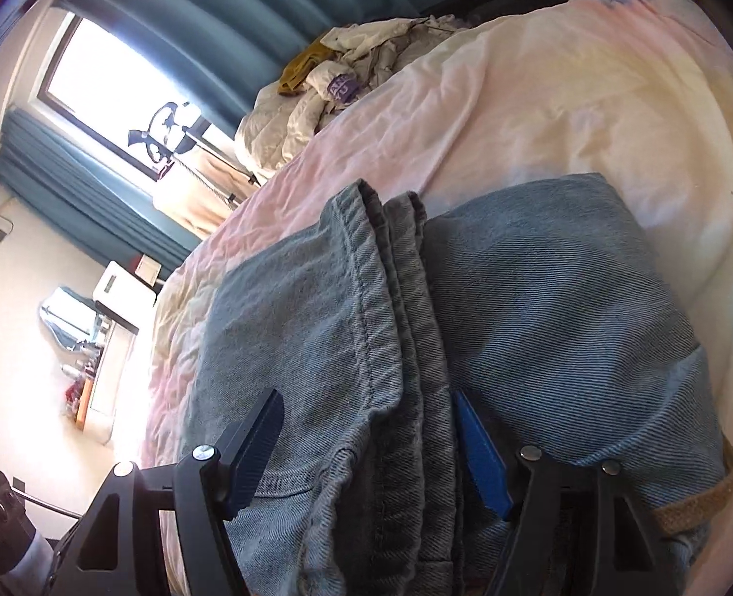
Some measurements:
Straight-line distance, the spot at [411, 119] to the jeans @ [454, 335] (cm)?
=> 29.4 cm
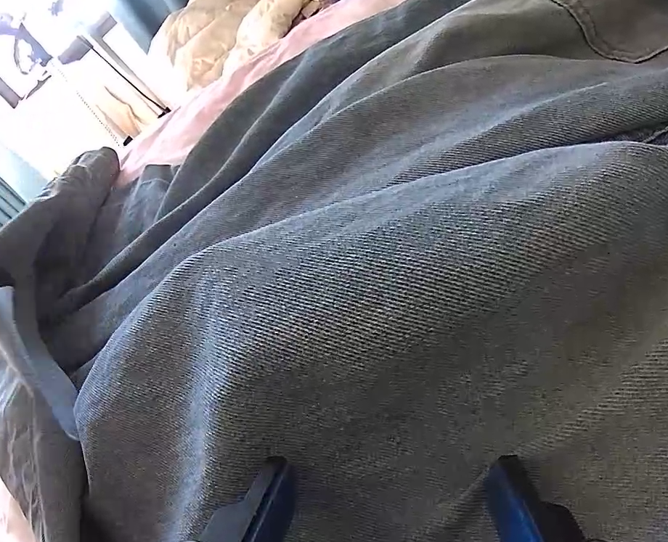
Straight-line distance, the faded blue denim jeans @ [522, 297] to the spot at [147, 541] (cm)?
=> 14.8 cm
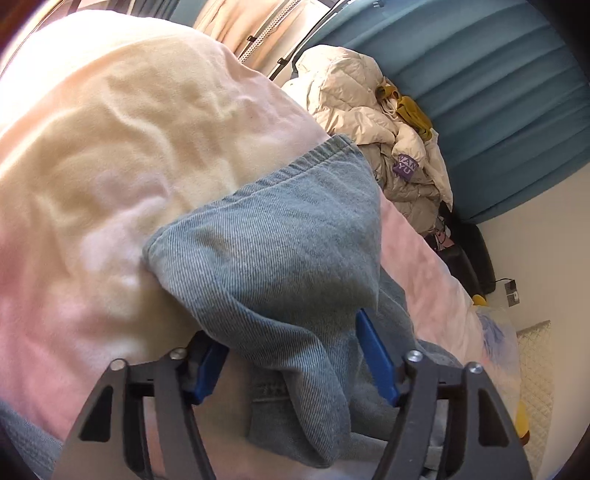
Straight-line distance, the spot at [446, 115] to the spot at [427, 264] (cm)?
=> 110.9 cm
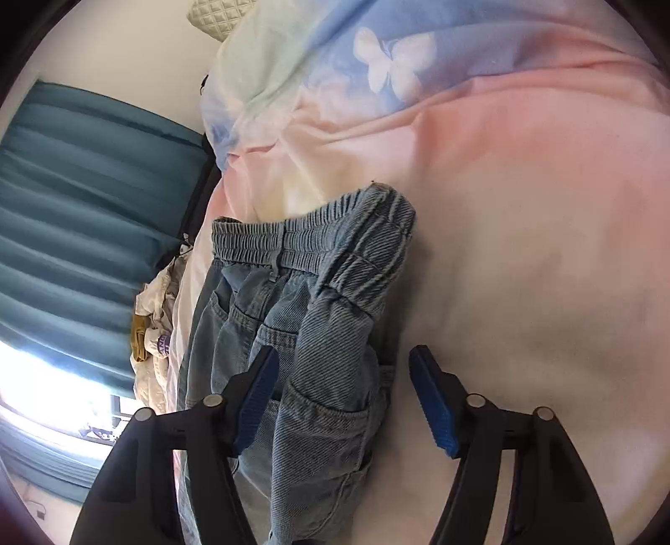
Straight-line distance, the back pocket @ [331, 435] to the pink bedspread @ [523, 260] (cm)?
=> 10.4 cm
